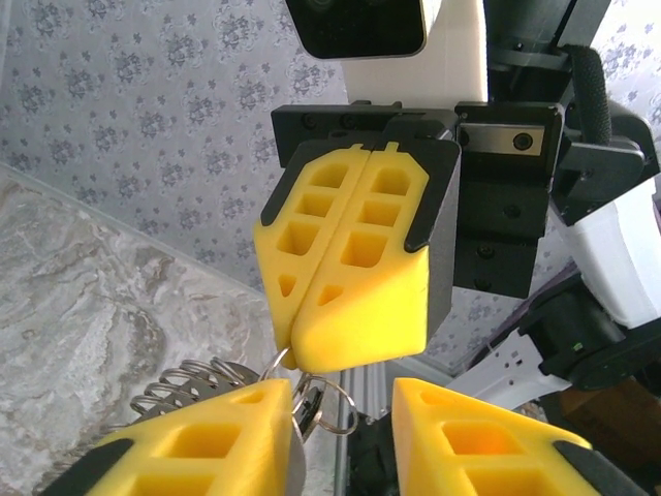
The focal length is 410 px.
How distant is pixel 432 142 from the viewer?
11.9 cm

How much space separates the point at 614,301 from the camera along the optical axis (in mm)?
335

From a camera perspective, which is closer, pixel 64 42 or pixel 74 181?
pixel 64 42

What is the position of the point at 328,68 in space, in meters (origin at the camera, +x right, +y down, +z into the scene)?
(-0.009, -0.259, 0.583)

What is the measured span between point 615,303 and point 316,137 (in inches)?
12.45

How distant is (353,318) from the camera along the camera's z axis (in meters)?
0.096

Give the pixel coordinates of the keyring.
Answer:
(355, 422)

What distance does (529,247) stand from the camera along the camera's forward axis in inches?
5.55

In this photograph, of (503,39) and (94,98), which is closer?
(503,39)

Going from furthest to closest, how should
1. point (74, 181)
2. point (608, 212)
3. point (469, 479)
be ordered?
point (74, 181) > point (608, 212) > point (469, 479)

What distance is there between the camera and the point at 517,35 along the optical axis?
6.90 inches

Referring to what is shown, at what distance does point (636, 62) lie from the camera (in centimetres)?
55.5

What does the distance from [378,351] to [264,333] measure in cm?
61.1

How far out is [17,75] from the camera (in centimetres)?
61.0

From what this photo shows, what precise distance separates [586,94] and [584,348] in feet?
0.907

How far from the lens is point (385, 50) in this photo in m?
0.122

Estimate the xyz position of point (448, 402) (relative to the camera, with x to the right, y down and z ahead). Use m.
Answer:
(0.022, 0.029, 0.077)

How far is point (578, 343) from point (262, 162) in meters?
0.511
